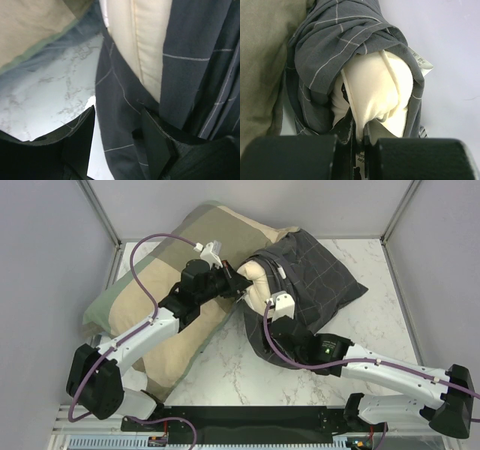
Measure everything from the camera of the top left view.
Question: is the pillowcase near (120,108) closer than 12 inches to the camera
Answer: yes

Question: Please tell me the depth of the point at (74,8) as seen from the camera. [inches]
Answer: Maybe 9.0 inches.

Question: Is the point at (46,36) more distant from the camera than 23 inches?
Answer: no

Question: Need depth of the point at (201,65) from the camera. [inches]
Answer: Maybe 4.3 inches.

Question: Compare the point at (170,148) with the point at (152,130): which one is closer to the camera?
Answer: The point at (170,148) is the nearer one.

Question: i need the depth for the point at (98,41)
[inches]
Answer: Roughly 13.8 inches.

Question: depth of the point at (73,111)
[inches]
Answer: I'd estimate 13.2 inches.

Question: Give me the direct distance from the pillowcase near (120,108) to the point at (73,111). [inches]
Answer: They're about 8.1 inches apart.

